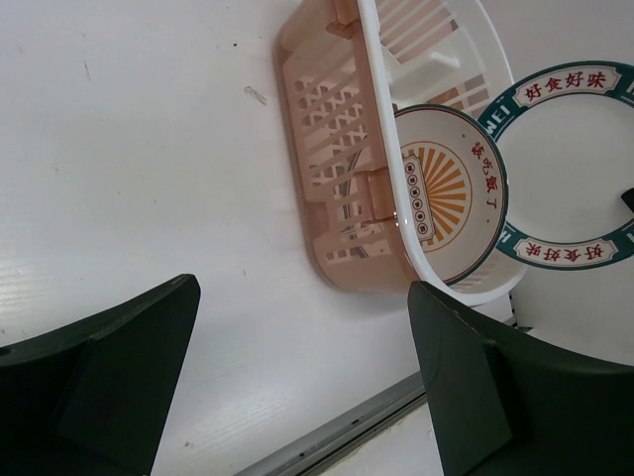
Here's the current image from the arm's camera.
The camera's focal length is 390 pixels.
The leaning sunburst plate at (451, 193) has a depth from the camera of 40.8 cm.
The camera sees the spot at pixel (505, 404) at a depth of 7.3 cm.
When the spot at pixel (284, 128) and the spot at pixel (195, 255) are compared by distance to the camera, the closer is the spot at pixel (195, 255).
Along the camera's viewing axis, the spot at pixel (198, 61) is 40.4 cm out.
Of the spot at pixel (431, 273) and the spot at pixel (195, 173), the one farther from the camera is the spot at pixel (195, 173).
